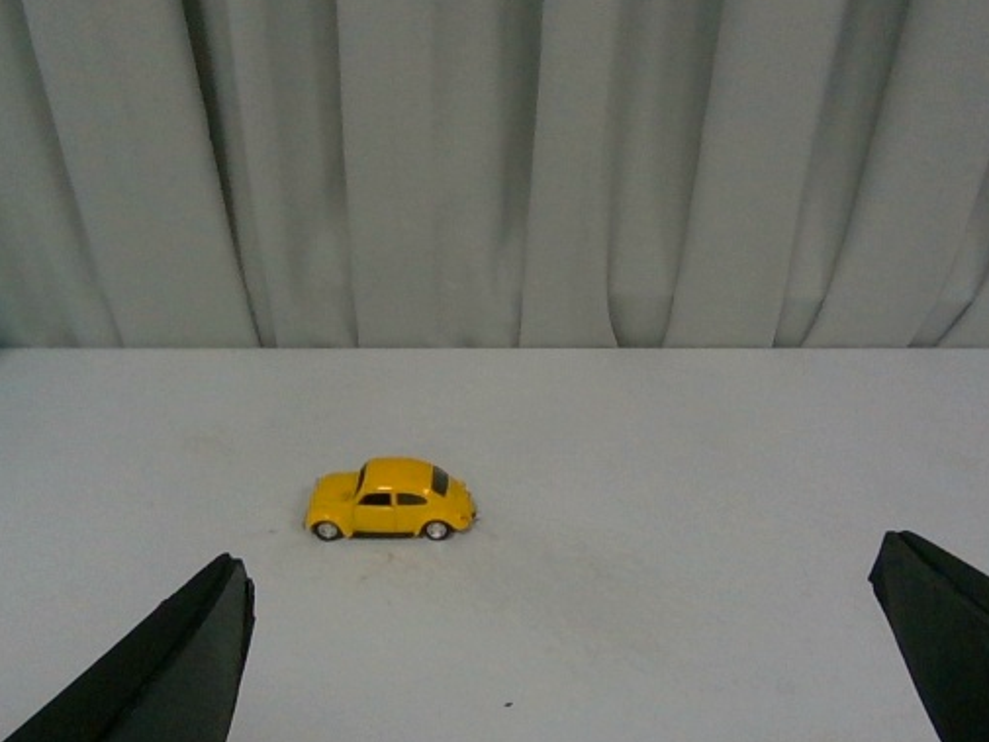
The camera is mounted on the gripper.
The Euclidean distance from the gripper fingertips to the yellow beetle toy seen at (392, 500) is 37.1 centimeters.
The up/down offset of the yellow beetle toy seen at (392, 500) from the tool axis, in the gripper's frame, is 22.2 centimeters down.
